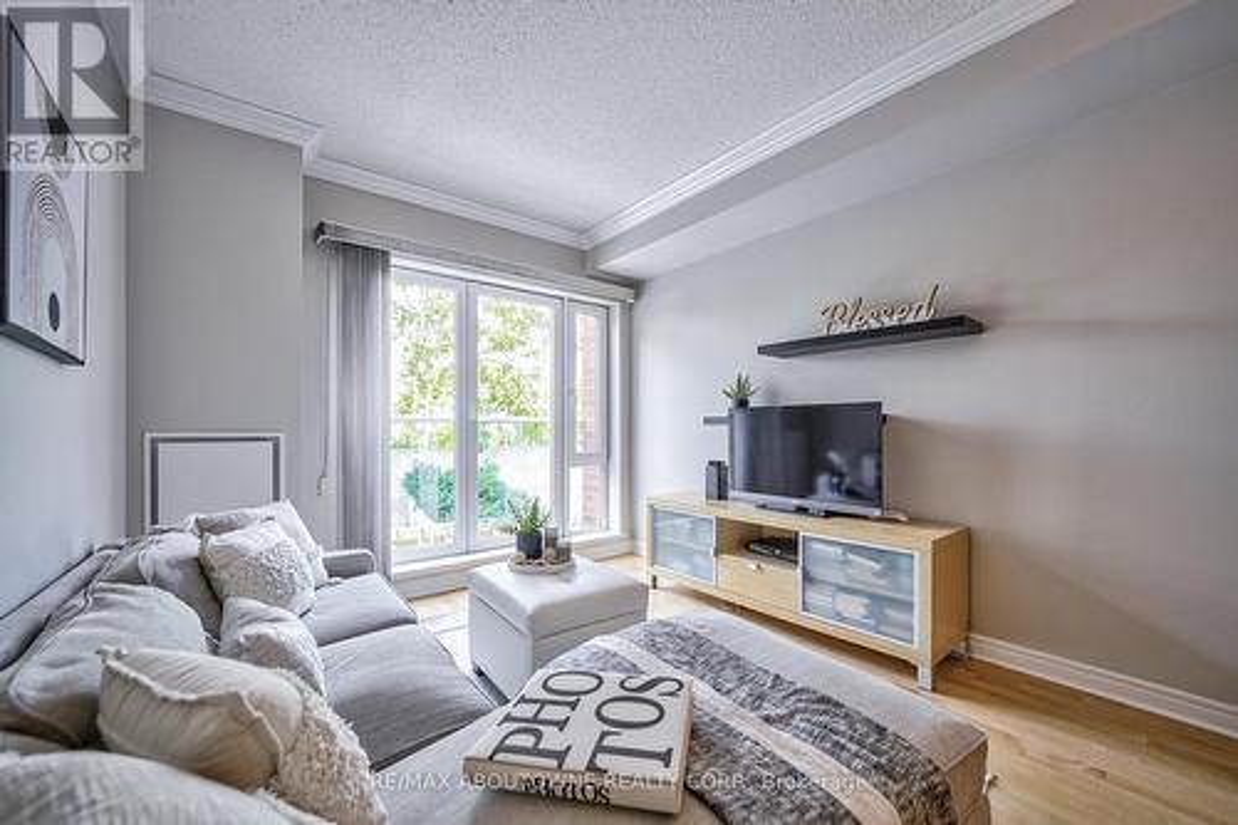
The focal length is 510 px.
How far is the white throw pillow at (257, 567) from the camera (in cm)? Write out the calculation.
Opposite edges: (203, 567), (312, 568)
Actual span: about 34.4 cm
Apparent span = sqrt((312 - 203)^2 + (568 - 567)^2) = 109 px
Depth = focal length * actual span / apparent span = 510 * 34.4 / 109 = 161.0 cm
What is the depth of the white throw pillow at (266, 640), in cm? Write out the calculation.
Opposite edges: (220, 624), (324, 665)
Actual span: about 23.4 cm
Apparent span = sqrt((324 - 220)^2 + (665 - 624)^2) = 112 px
Depth = focal length * actual span / apparent span = 510 * 23.4 / 112 = 106.6 cm
